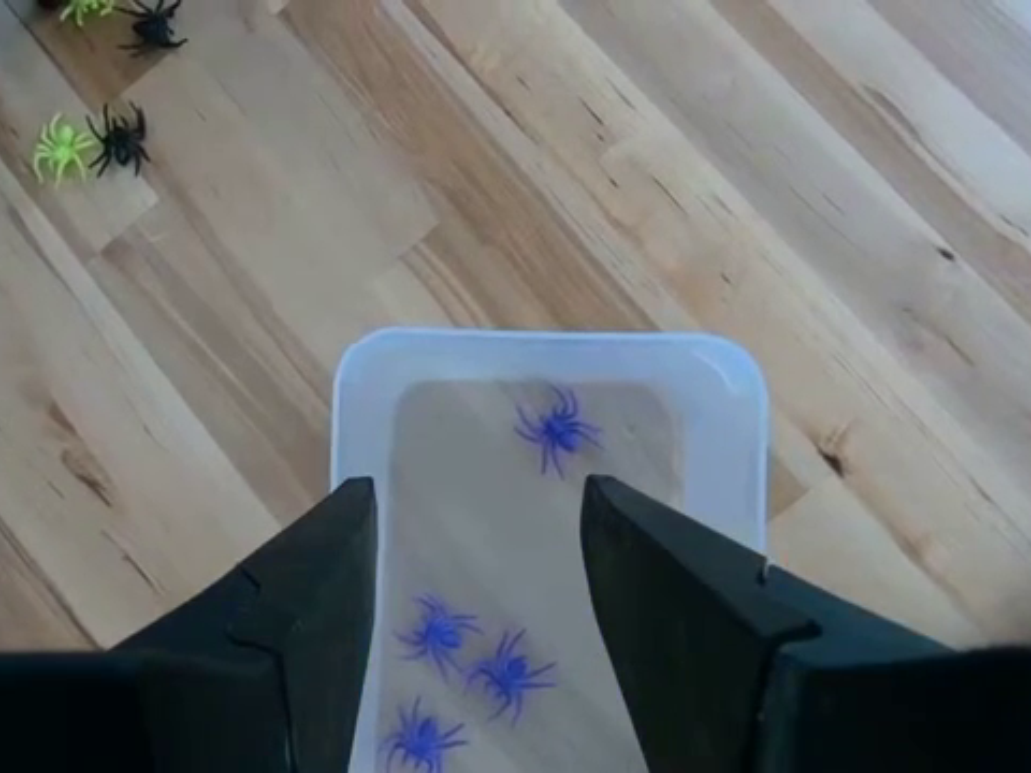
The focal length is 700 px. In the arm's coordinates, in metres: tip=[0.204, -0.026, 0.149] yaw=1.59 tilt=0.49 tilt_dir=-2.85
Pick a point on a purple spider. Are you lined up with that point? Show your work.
Purple spider: at (555, 430)
Where the gripper would land: (513, 479)
Offset right in the picture ≈ 0.016 m
Offset up in the picture ≈ 0.019 m
Picture right, in the arm's axes = (cos(yaw), sin(yaw)) = (cos(1.59), sin(1.59)) = (-0.019, 1.000)
Picture up, in the arm's axes = (-sin(yaw), cos(yaw)) = (-1.000, -0.019)
Move = offset right * picture right + offset up * picture up = 0.016 * (-0.019, 1.000) + 0.019 * (-1.000, -0.019) = (-0.019, 0.016) m
New position = tip + move = (0.204, -0.026) + (-0.019, 0.016) = (0.185, -0.010) m
Distance to move = sqrt((-0.019)^2 + 0.016^2) = 0.025 m
Lined up (within 0.02 m)? 0.025 >= 0.02, so no
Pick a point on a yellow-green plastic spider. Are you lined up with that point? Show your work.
Yellow-green plastic spider: at (63, 140)
Where the gripper would land: (513, 479)
Offset right in the picture ≈ -0.193 m
Offset up in the picture ≈ 0.146 m
Picture right, in the arm's axes = (cos(yaw), sin(yaw)) = (cos(1.59), sin(1.59)) = (-0.019, 1.000)
Picture up, in the arm's axes = (-sin(yaw), cos(yaw)) = (-1.000, -0.019)
Move = offset right * picture right + offset up * picture up = -0.193 * (-0.019, 1.000) + 0.146 * (-1.000, -0.019) = (-0.142, -0.196) m
New position = tip + move = (0.204, -0.026) + (-0.142, -0.196) = (0.062, -0.222) m
Distance to move = sqrt((-0.142)^2 + (-0.196)^2) = 0.242 m
Lined up (within 0.02 m)? 0.242 >= 0.02, so no
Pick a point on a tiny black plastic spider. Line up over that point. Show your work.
Tiny black plastic spider: at (121, 140)
Where the gripper would land: (513, 479)
Offset right in the picture ≈ -0.166 m
Offset up in the picture ≈ 0.144 m
Picture right, in the arm's axes = (cos(yaw), sin(yaw)) = (cos(1.59), sin(1.59)) = (-0.019, 1.000)
Picture up, in the arm's axes = (-sin(yaw), cos(yaw)) = (-1.000, -0.019)
Move = offset right * picture right + offset up * picture up = -0.166 * (-0.019, 1.000) + 0.144 * (-1.000, -0.019) = (-0.141, -0.169) m
New position = tip + move = (0.204, -0.026) + (-0.141, -0.169) = (0.063, -0.195) m
Distance to move = sqrt((-0.141)^2 + (-0.169)^2) = 0.220 m
Lined up before moving (within 0.02 m)? 0.220 >= 0.02, so no
